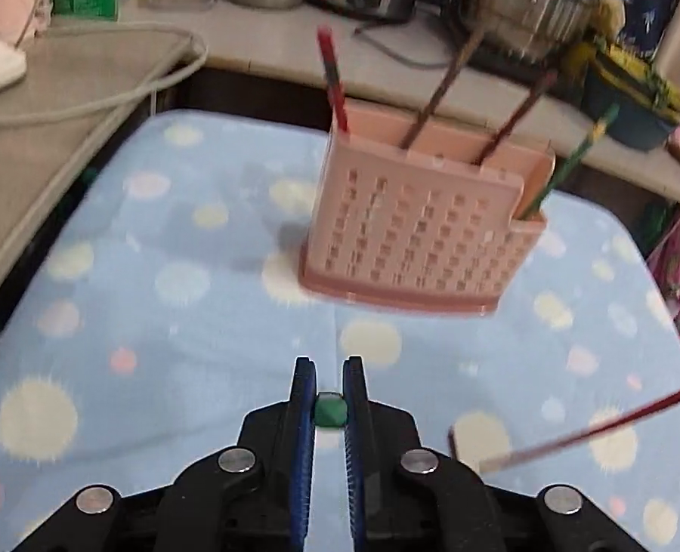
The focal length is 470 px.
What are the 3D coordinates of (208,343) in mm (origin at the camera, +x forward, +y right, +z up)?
(335, -97, -51)

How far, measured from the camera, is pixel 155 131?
501 millimetres

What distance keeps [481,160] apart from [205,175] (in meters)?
0.278

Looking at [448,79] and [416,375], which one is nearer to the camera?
[448,79]

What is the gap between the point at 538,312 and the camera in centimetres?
43.4

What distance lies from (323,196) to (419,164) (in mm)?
77

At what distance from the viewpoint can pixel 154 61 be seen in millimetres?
493

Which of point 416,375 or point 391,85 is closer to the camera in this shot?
point 416,375

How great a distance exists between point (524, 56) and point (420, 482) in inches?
36.20

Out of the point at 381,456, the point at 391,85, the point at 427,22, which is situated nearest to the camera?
the point at 381,456

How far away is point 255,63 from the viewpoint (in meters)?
0.605

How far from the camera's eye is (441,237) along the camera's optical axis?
0.344m

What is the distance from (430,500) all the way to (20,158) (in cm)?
41.6

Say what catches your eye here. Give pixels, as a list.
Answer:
- green chopstick (331, 408)

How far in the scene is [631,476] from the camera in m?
0.323

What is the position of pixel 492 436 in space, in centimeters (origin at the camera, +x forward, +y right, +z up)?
(33.1, 11.7, -12.5)

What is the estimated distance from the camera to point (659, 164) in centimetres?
78.6

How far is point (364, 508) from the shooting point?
0.227 feet
